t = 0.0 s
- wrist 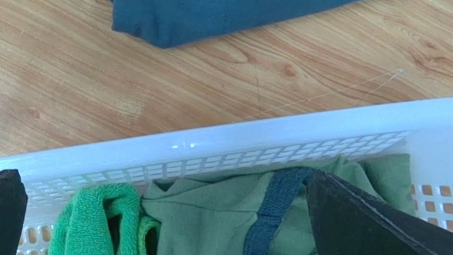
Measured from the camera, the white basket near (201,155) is 0.249 m away.
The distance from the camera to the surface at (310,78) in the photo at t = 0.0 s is 0.363 m.
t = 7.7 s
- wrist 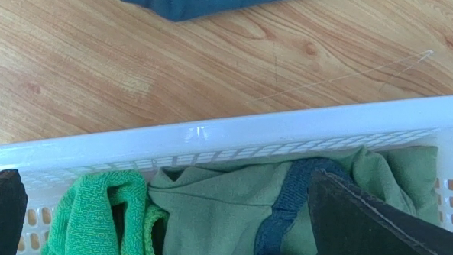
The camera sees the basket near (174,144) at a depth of 0.221 m.
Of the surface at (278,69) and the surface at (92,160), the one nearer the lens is the surface at (92,160).
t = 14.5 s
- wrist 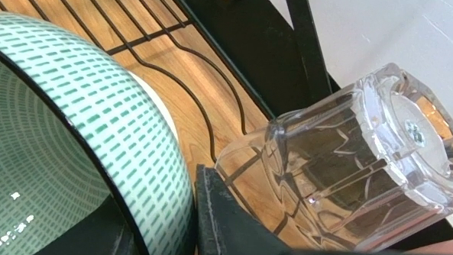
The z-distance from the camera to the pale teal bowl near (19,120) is 0.154 m.
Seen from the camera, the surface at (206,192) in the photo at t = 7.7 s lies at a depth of 0.262 m.
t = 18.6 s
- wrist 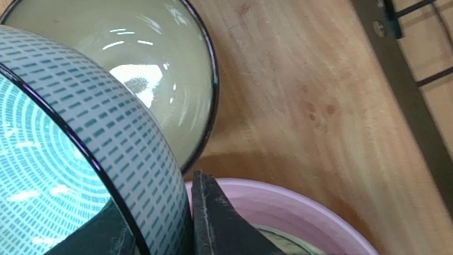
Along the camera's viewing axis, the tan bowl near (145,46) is 0.250 m out.
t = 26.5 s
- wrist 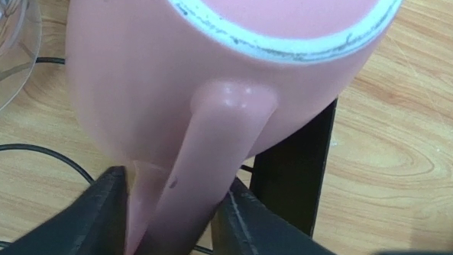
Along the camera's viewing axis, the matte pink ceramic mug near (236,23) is 0.081 m out.
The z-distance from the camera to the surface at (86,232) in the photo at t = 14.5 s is 0.093 m.
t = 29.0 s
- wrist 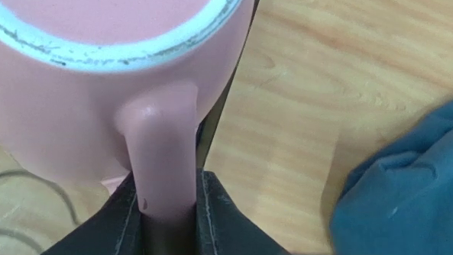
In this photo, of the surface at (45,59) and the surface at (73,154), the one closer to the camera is the surface at (45,59).
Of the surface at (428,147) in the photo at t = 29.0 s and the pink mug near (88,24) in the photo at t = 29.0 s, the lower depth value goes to the pink mug near (88,24) in the photo at t = 29.0 s.
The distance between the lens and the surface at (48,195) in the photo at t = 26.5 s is 0.193 m.
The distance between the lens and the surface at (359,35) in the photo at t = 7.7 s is 0.340 m.
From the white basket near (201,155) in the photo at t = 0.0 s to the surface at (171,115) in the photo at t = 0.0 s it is 0.103 m.
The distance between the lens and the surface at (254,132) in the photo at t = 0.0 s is 0.248 m.
